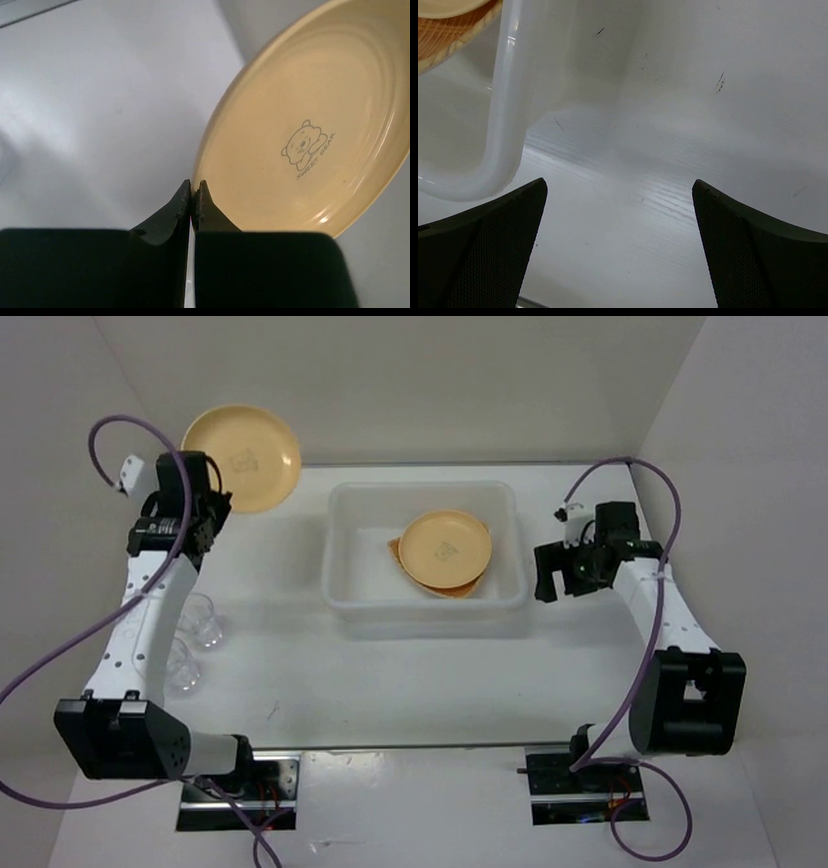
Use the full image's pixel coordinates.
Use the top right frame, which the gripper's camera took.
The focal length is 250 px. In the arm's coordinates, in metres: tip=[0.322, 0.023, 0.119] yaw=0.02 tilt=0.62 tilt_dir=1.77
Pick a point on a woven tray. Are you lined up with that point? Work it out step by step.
Woven tray: at (449, 38)
Going straight down, the gripper lands at: (637, 143)
Offset right in the picture ~ -0.142 m
Offset up in the picture ~ 0.091 m
Picture right, in the arm's axes = (cos(yaw), sin(yaw)) = (cos(0.02), sin(0.02)) = (1.000, 0.020)
Picture up, in the arm's axes = (-sin(yaw), cos(yaw)) = (-0.020, 1.000)
Move = offset right * picture right + offset up * picture up = -0.142 * (1.000, 0.020) + 0.091 * (-0.020, 1.000) = (-0.144, 0.088) m
Target = tip + move = (0.322, 0.023) + (-0.144, 0.088) = (0.178, 0.111) m
Length of the move = sqrt((-0.144)**2 + 0.088**2) = 0.169 m
Lined up (within 0.02 m)? 0.169 >= 0.02, so no
